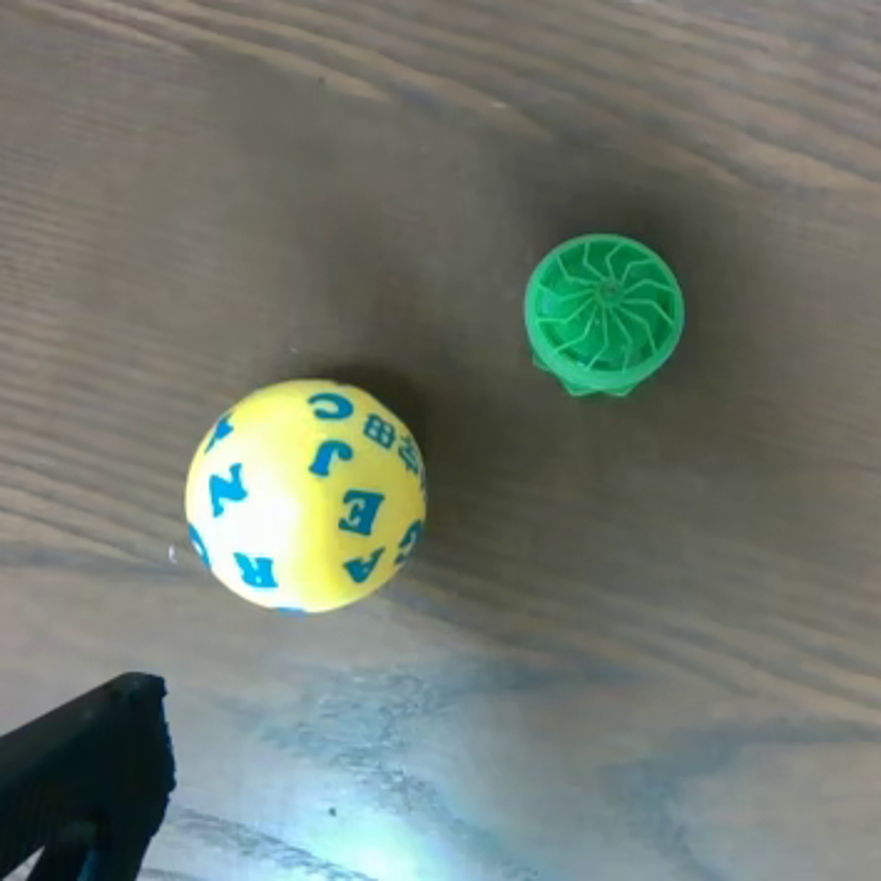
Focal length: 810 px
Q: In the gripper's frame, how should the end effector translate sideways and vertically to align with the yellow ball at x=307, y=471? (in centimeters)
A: 5.9 centimeters to the left, 2.6 centimeters down
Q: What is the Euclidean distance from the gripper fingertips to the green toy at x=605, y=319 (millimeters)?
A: 177 millimeters
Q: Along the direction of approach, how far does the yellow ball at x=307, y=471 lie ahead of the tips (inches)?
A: 4.3 inches
